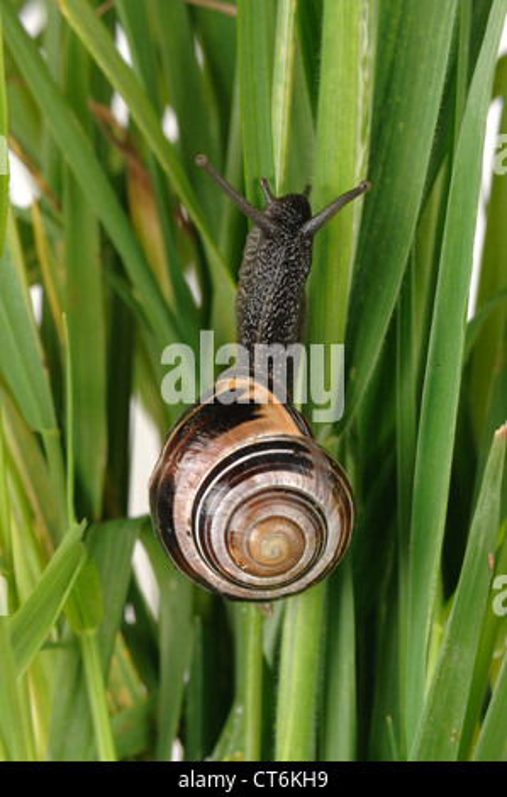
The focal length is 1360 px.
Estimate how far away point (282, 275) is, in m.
0.14
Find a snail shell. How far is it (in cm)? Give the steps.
Location: (250, 496)
Opposite edges: (209, 392), (289, 594)
Span in pixels = √((289 − 209)² + (594 − 392)²) = 217 px
Actual span ≈ 2.1 cm
Distance = focal length × actual span ÷ span in pixels = 1360 × 2.1 ÷ 217 = 13.2 cm
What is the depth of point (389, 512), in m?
0.15
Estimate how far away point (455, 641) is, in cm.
13.0
